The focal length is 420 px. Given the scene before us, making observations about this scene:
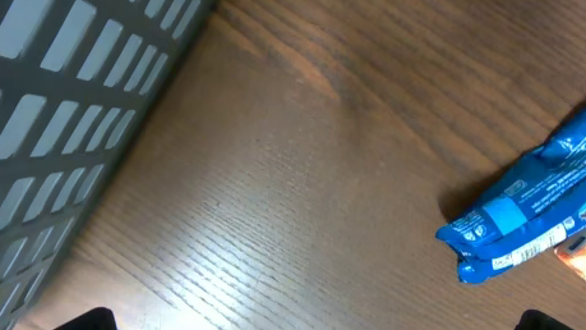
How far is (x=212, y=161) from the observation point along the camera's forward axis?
29.0cm

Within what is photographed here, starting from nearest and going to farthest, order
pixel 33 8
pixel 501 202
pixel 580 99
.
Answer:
pixel 33 8 < pixel 501 202 < pixel 580 99

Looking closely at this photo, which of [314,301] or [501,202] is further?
[314,301]

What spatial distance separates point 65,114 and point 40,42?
0.147 ft

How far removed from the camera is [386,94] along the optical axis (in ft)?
0.92

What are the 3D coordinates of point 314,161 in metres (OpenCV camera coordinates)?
(0.015, -0.002, 0.284)

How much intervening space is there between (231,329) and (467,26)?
263 millimetres

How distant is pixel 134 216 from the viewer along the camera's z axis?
0.968 ft

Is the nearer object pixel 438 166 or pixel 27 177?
pixel 27 177

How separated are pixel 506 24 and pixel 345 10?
0.351 ft

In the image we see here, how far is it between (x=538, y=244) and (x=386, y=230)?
94 millimetres

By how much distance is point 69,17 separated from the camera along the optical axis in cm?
14.4

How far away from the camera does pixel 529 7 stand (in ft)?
0.89

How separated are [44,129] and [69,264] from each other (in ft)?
0.56

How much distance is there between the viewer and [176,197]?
0.29 m

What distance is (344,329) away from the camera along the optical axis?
285mm

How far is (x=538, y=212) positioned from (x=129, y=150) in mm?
270

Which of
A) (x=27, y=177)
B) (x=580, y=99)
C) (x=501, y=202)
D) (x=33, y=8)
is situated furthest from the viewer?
(x=580, y=99)

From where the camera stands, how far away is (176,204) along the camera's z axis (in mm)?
292

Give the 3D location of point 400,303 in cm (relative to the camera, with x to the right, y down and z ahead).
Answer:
(7.5, 9.7, 28.1)

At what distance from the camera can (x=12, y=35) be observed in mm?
124

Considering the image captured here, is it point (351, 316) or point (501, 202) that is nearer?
point (501, 202)

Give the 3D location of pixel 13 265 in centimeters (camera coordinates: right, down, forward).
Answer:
(-14.0, 5.0, 21.0)
